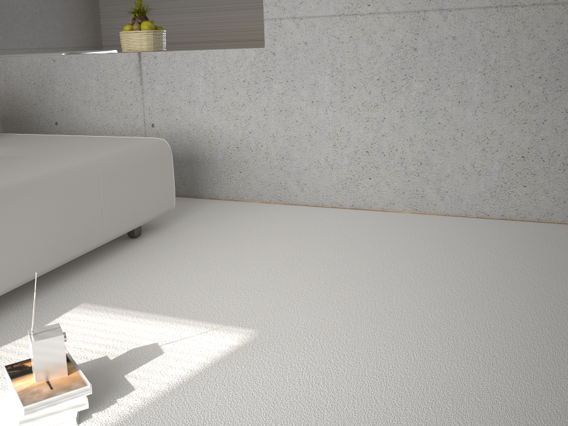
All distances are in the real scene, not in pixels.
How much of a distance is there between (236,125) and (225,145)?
0.52 ft

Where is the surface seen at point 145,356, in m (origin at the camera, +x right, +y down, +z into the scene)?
(-0.47, 0.49, 2.13)

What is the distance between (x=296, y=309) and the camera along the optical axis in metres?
2.47

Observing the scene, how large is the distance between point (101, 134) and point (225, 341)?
8.75 feet

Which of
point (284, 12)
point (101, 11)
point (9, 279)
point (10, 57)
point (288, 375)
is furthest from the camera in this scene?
point (101, 11)

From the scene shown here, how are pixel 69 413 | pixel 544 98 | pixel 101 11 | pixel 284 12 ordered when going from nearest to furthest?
1. pixel 69 413
2. pixel 544 98
3. pixel 284 12
4. pixel 101 11

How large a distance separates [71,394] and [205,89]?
8.61ft

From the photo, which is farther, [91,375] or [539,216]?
[539,216]

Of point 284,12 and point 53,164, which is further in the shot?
point 284,12

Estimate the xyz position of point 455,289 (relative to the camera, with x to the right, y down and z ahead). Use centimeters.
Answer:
(71, 31, 262)

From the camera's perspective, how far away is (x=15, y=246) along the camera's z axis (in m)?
2.45

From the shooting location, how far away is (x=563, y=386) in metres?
1.91

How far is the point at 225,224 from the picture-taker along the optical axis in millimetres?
3620

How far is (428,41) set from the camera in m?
3.45

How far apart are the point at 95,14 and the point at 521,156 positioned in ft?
23.6

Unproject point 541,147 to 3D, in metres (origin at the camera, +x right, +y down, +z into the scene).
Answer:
(1.41, -0.36, 3.39)

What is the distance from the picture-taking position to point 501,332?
2242 millimetres

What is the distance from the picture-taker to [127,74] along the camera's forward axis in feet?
13.8

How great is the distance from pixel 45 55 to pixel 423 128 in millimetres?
2908

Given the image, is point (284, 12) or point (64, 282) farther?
point (284, 12)

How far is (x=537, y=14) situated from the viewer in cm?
322

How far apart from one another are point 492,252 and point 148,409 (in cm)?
189

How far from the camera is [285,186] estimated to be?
4.00 metres
